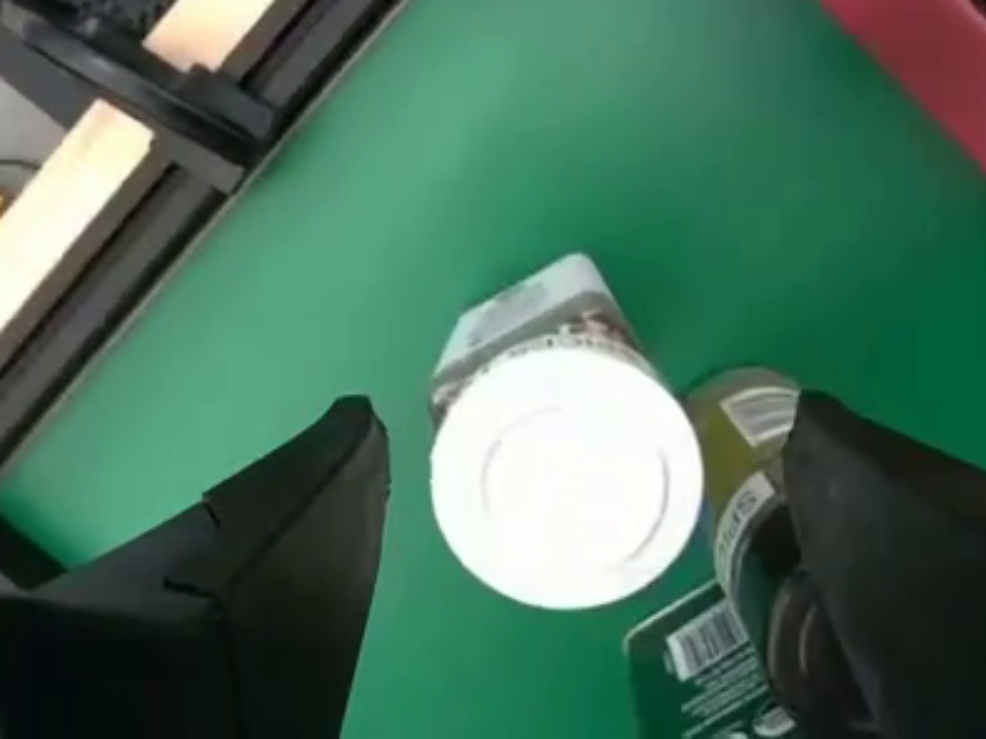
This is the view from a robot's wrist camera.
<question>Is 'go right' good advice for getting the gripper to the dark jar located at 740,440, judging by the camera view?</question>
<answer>yes</answer>
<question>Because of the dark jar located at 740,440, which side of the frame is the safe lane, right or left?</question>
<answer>left</answer>
